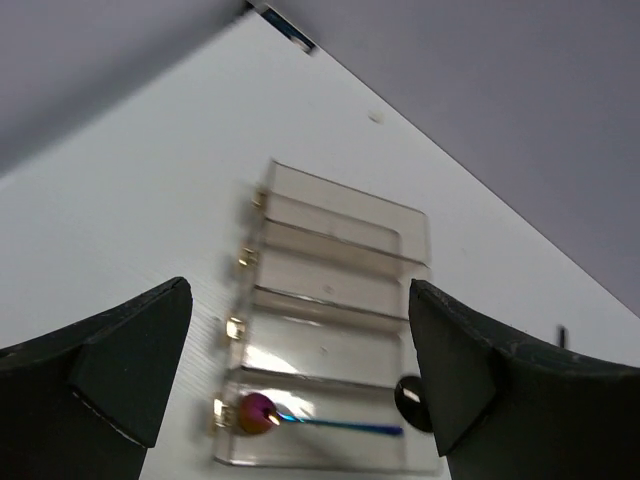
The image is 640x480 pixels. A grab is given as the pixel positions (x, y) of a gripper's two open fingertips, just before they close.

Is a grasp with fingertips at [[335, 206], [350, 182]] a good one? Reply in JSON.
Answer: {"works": true}

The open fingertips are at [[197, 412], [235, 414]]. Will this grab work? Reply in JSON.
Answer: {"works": true}

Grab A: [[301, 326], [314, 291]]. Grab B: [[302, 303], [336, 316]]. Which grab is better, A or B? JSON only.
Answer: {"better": "A", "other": "finger_hits_object"}

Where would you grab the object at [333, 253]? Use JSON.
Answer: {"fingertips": [[289, 319], [308, 291]]}

